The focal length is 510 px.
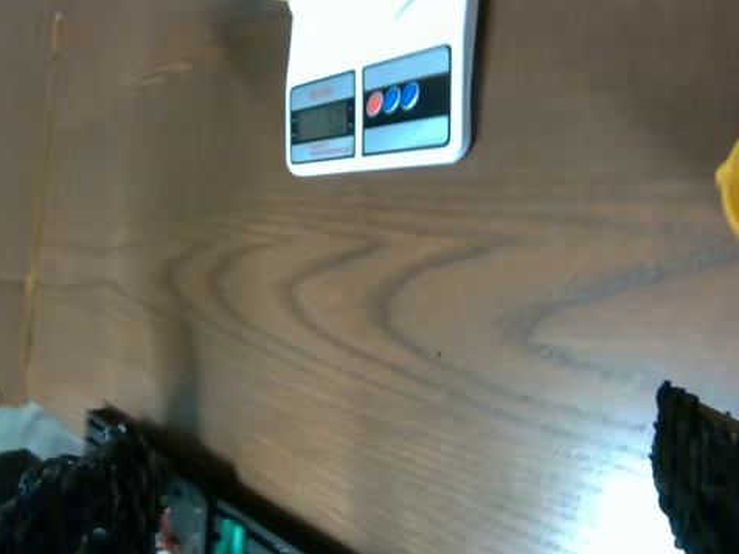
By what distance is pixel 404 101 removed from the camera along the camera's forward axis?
0.961 feet

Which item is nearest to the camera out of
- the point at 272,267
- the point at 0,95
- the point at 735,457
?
the point at 735,457

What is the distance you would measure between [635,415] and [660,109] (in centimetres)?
13.5

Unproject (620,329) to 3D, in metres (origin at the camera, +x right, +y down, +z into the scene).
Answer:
(0.113, 0.024, 0.222)

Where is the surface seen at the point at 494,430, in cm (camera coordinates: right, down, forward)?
(6.6, 8.1, 26.3)

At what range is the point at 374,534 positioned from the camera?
317mm

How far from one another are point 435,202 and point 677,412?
0.737ft

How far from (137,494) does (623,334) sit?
20.5 cm

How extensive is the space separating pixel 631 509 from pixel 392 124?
0.234 metres

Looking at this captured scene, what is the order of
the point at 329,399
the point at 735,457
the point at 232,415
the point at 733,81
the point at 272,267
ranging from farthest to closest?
the point at 232,415 → the point at 272,267 → the point at 329,399 → the point at 733,81 → the point at 735,457

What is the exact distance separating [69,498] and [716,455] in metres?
0.093

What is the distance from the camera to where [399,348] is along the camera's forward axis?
0.311 m

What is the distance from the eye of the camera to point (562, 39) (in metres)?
0.248

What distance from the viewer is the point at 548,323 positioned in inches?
9.67

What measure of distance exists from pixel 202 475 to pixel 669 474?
431 mm

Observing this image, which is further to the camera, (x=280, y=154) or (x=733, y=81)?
(x=280, y=154)

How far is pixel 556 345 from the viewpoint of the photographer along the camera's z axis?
9.55 inches

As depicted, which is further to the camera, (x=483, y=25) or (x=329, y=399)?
(x=329, y=399)

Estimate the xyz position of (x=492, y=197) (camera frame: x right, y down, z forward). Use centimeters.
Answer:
(6.7, -4.3, 27.1)

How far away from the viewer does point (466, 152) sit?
28.4cm

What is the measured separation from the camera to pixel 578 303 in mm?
236

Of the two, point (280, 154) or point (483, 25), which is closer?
point (483, 25)

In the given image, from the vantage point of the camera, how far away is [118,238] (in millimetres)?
633
